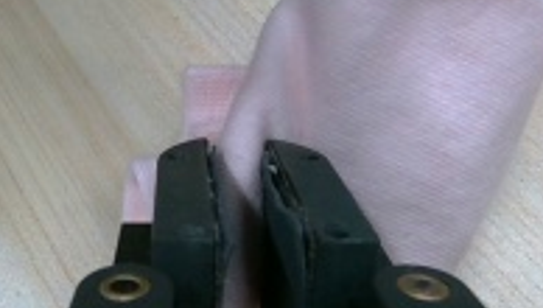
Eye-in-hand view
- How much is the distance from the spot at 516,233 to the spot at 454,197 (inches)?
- Estimated: 1.6 in.
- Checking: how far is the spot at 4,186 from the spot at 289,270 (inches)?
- ~3.3 in
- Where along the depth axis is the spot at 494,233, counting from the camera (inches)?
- The camera is 5.0 in from the spot at 494,233.
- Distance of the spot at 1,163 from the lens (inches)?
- It's 5.3 in away.
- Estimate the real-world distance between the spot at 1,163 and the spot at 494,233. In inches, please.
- Around 4.2 in.
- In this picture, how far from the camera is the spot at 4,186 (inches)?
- I'd estimate 5.2 in.
